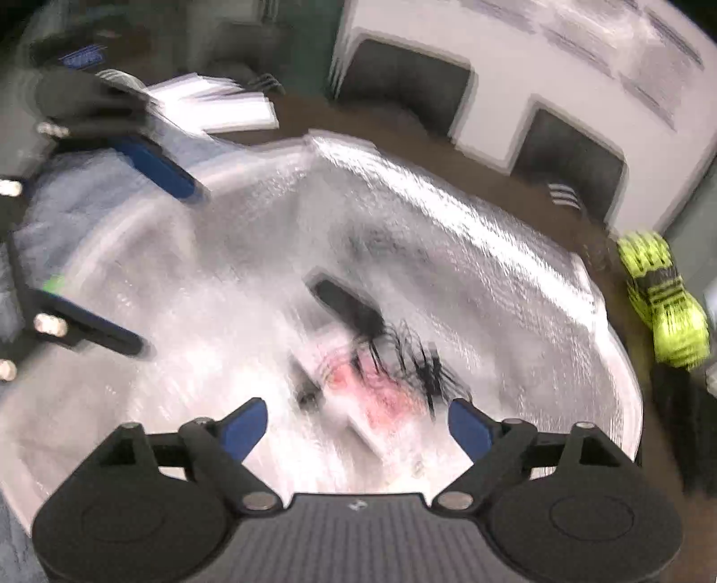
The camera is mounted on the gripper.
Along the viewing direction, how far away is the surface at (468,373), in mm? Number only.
294
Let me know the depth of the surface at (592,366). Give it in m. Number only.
0.209
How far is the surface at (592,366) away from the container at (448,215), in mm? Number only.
163
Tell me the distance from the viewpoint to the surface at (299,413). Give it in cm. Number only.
24.5
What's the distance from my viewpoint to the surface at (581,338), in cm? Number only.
21.6
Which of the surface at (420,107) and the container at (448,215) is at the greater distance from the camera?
surface at (420,107)
